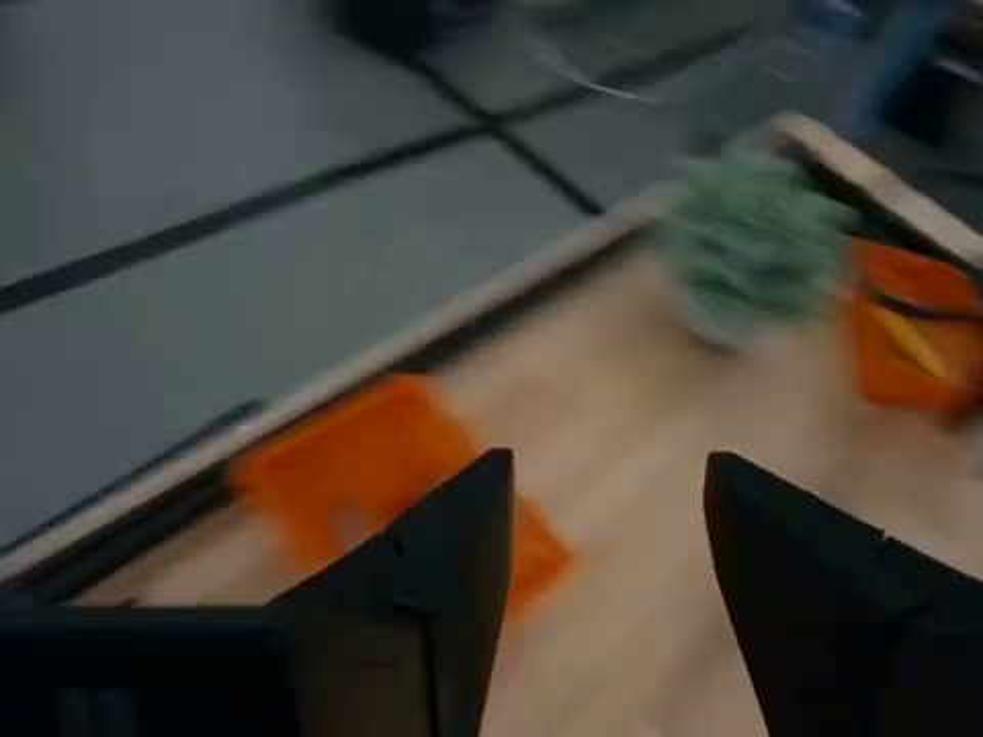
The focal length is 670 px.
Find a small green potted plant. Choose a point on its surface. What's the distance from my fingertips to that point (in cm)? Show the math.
Where the fingertips would meet: pixel (622, 491), depth ≈ 11.0 cm
Small green potted plant: pixel (758, 242), depth ≈ 46.8 cm
Forward = object depth − fingertip depth = 46.8 − 11.0 = 35.8 cm
Right of the fingertips ≈ 13.0 cm
Down from the fingertips ≈ -11.3 cm
Total distance = √(forward² + right² + down²) = √(35.8² + 13.0² + (-11.3)²) = 39.7 cm
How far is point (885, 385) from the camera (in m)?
0.57
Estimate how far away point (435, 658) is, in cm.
6.1
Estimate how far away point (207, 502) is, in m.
0.37
